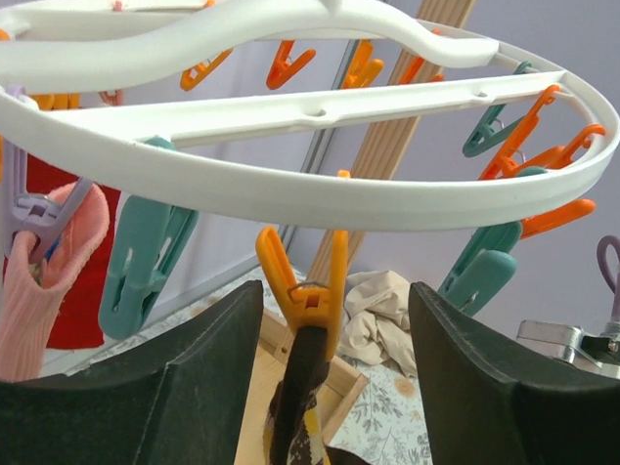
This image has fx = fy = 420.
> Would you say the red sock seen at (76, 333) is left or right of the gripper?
left
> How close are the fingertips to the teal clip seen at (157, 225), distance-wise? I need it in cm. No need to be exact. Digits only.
6
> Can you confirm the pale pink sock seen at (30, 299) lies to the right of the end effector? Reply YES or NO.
NO
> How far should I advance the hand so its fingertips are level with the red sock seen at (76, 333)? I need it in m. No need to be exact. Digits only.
0.09
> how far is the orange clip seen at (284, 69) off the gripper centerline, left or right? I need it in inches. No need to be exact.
left 2
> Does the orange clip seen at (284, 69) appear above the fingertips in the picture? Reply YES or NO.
YES
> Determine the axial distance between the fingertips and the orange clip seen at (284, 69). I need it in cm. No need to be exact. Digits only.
31
